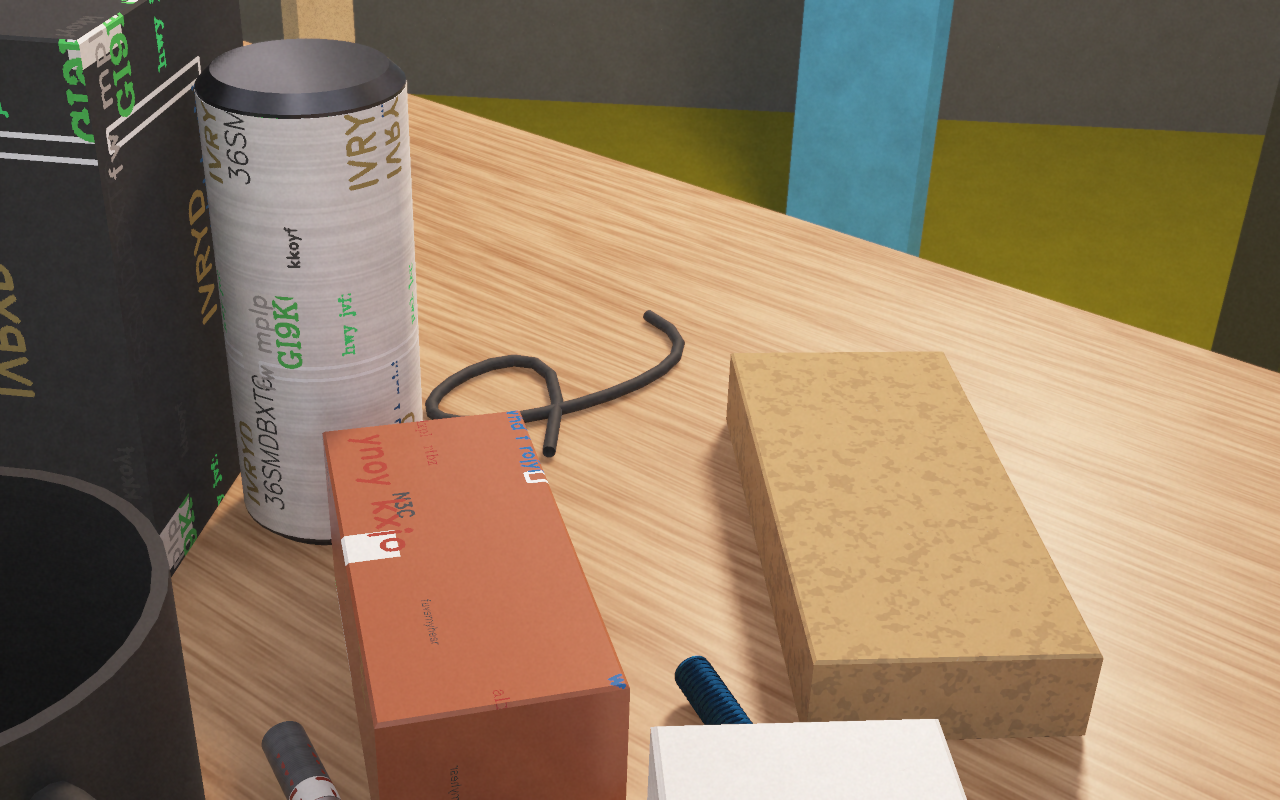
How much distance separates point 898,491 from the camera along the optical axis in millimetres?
417

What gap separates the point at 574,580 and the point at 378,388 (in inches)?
3.92

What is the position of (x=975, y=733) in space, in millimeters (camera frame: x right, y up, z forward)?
(82, -82, 368)

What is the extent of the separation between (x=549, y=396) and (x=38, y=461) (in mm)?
169

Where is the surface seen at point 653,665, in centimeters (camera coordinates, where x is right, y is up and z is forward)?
(0.4, -6.9, 39.0)

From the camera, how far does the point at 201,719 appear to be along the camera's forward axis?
36.7cm

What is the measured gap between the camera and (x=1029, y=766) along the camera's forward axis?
1.188 feet

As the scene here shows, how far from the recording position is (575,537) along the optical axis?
438 mm

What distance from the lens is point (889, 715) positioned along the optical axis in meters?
0.363

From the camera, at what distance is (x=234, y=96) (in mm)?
365

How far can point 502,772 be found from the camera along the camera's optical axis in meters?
0.311

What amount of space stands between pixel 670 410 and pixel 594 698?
20.4cm

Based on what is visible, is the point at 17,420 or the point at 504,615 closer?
the point at 504,615

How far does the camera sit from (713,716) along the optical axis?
14.10 inches

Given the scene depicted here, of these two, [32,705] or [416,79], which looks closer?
[32,705]

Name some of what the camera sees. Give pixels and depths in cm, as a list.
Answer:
- box (470,618): 32.6 cm

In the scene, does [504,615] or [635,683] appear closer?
[504,615]

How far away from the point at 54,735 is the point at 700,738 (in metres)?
0.115
